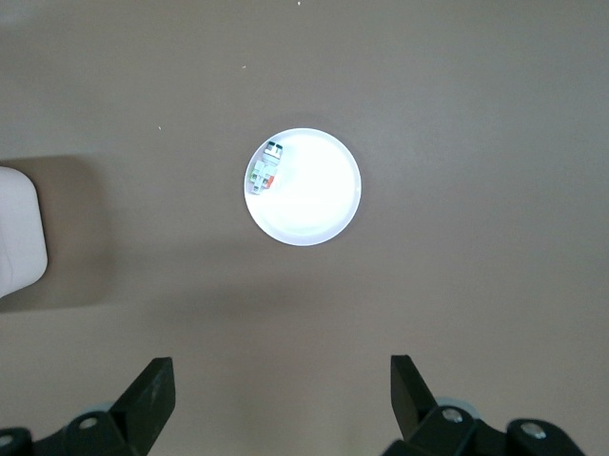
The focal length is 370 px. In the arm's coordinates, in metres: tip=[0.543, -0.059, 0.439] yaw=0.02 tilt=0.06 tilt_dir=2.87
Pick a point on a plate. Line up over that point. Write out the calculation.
Plate: pixel (309, 203)
Spot straight below the gripper: (312, 239)
Offset right in the image ~ -0.004 m
Offset up in the image ~ 0.058 m
Image right, in the arm's axes = (cos(yaw), sin(yaw)) = (cos(0.02), sin(0.02)) = (1.000, 0.020)
Image up, in the arm's axes = (-sin(yaw), cos(yaw)) = (-0.020, 1.000)
Move = offset right * image right + offset up * image up = -0.004 * (1.000, 0.020) + 0.058 * (-0.020, 1.000) = (-0.005, 0.058) m
New position = tip + move = (0.543, -0.059) + (-0.005, 0.058) = (0.538, -0.001) m
Distance to move = sqrt((-0.005)**2 + 0.058**2) = 0.058 m
Lined up before moving (within 0.02 m)? 0.058 >= 0.02, so no
